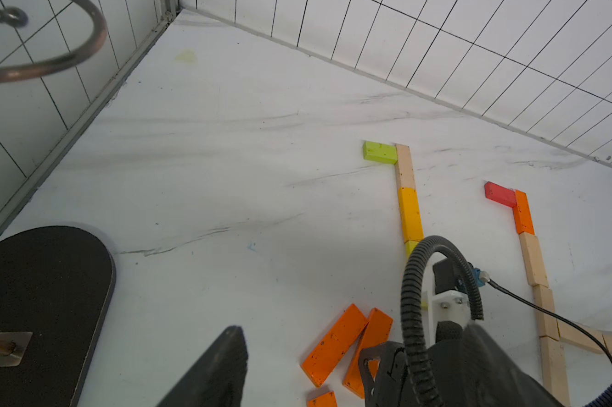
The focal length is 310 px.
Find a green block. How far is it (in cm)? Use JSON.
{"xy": [378, 152], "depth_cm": 54.2}
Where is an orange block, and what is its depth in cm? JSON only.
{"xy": [341, 337], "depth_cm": 36.8}
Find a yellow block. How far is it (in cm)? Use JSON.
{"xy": [411, 222], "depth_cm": 48.7}
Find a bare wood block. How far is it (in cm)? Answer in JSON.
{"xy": [537, 276], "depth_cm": 51.8}
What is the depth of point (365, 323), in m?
0.386
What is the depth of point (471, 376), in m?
0.085
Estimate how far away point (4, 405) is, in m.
0.253
